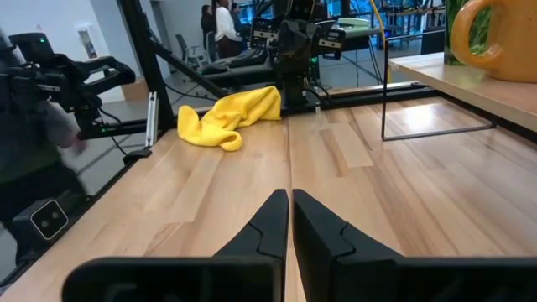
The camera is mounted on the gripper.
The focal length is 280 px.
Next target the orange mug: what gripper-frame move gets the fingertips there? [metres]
Move 0.216 meters right, 0.048 meters up and 0.175 meters forward.
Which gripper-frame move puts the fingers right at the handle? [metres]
0.203 meters right, 0.046 meters up and 0.181 meters forward in the gripper frame.
